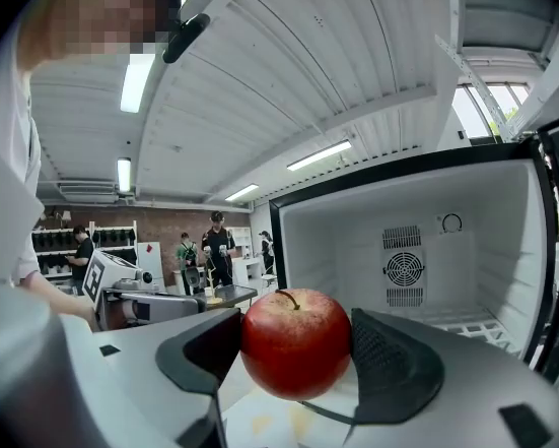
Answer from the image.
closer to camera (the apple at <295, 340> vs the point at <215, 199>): apple at <295, 340>
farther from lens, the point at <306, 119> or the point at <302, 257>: point at <306, 119>
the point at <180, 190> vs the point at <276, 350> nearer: point at <276, 350>
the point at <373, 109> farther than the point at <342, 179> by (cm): 135
